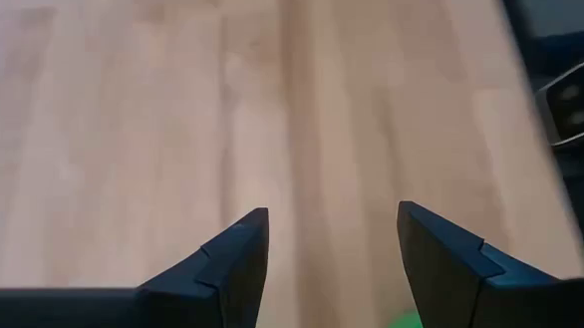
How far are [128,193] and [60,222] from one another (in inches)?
1.78

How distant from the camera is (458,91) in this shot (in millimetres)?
237

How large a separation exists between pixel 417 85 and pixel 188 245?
195mm

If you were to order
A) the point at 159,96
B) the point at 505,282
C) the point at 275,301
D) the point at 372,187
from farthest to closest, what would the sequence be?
the point at 159,96 → the point at 372,187 → the point at 275,301 → the point at 505,282

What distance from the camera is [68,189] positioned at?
8.40 inches

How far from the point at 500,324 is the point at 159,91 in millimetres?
241

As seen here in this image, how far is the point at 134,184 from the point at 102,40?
12.7 cm

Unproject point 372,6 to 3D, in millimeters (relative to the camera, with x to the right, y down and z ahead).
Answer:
(66, -129, 265)

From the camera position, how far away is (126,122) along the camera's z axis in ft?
0.756

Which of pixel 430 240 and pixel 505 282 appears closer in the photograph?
pixel 505 282

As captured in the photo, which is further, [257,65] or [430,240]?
[257,65]

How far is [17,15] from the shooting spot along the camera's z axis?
265mm

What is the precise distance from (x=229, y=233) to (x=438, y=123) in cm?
19.2

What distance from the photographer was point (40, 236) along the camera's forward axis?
0.666 feet

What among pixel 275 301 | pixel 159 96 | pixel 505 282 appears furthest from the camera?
pixel 159 96

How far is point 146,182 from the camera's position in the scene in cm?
21.4

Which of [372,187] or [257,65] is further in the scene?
[257,65]

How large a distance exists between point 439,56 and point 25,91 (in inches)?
12.35

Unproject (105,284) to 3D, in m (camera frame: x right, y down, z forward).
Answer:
(-0.113, 0.073, 0.192)

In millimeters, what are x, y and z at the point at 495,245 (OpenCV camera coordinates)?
(127, 51, 198)

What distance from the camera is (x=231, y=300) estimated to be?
0.231ft

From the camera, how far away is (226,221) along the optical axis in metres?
0.205

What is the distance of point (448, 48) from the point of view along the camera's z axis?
0.821ft
